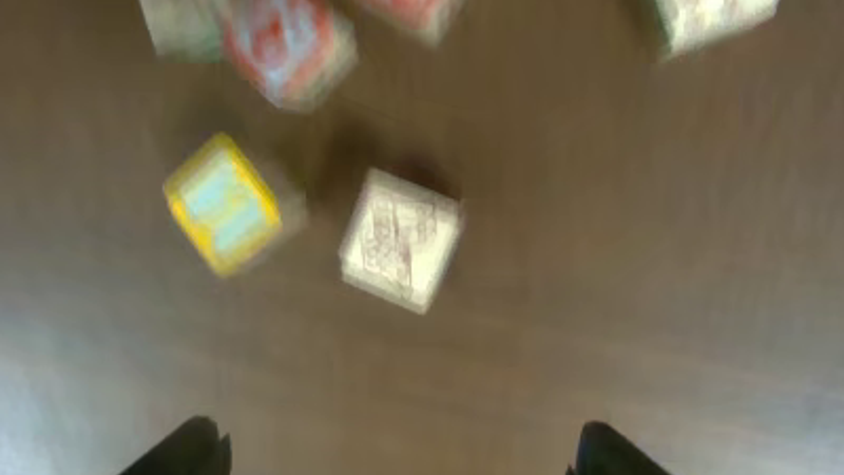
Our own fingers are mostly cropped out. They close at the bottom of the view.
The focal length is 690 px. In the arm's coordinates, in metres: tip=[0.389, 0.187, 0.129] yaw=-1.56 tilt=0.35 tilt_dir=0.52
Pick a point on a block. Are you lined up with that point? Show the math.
Block: at (404, 235)
Going straight down, the gripper lands at: (470, 255)
Gap right in the image: about -0.018 m
Gap up in the image: about 0.011 m
Image right, in the arm's axes = (cos(yaw), sin(yaw)) = (cos(-1.56), sin(-1.56)) = (0.011, -1.000)
Image up, in the arm's axes = (-sin(yaw), cos(yaw)) = (1.000, 0.011)
Move = gap right * image right + gap up * image up = -0.018 * (0.011, -1.000) + 0.011 * (1.000, 0.011) = (0.011, 0.018) m
Target = tip + move = (0.389, 0.187) + (0.011, 0.018) = (0.400, 0.205) m
Distance to move = sqrt(0.011^2 + 0.018^2) = 0.021 m
Lined up (within 0.02 m)? 0.021 >= 0.02, so no
